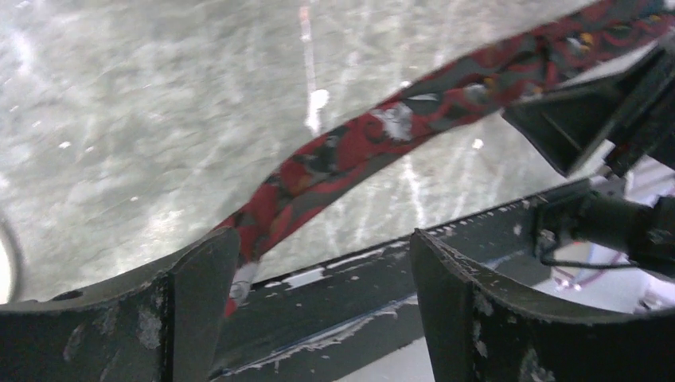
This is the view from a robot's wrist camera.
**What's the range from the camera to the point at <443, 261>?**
Approx. 101 mm.

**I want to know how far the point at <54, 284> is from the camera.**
Approx. 199 mm.

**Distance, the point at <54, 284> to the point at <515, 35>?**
Approx. 408 mm.

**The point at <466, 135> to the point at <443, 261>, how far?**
Approx. 254 mm.

